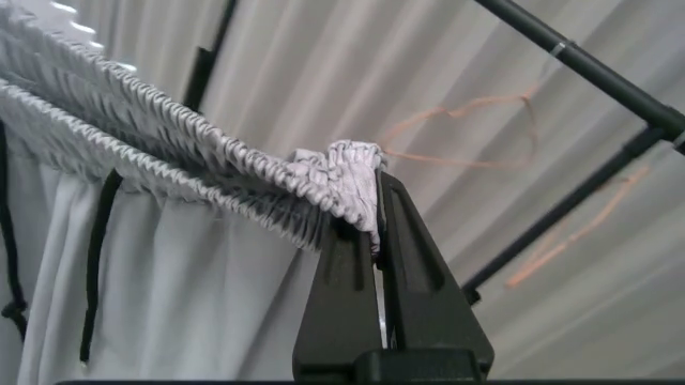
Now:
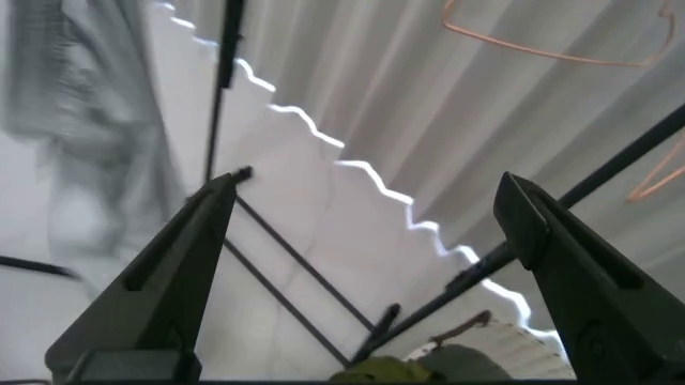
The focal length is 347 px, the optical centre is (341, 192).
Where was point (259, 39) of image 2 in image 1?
[217, 108]
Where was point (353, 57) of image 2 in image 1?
[304, 134]
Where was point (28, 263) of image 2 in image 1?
out of view
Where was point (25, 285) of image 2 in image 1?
out of view
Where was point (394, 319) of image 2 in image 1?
out of view
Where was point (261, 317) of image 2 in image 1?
out of view
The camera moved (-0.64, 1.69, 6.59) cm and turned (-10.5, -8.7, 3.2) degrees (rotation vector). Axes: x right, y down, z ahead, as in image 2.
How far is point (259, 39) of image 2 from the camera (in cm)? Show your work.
Match in image 1: (217, 108)
Lens distortion: small
Without the rotation = (217, 108) rotated by (10.5, 8.7, -3.2) degrees = (262, 48)
Shift in y = 48 - 39 = 9 px, too small to triangulate
Estimated depth ≈ 155.8 cm
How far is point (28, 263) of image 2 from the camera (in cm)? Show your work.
Match in image 1: out of view, so can't triangulate
Estimated depth ≈ 85.9 cm
